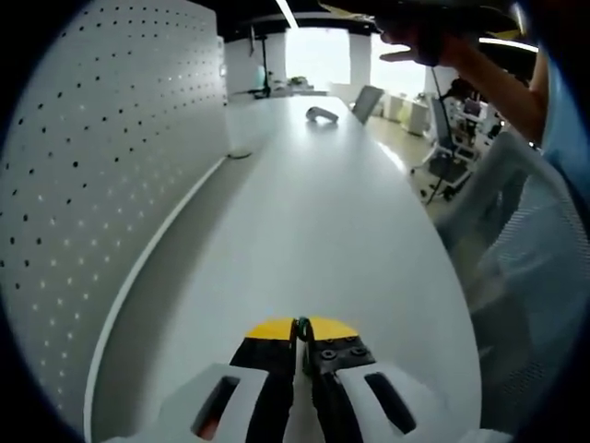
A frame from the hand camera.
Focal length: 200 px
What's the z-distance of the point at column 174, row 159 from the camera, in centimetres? 24.2 cm
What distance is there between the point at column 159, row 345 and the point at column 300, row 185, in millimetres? 286 mm
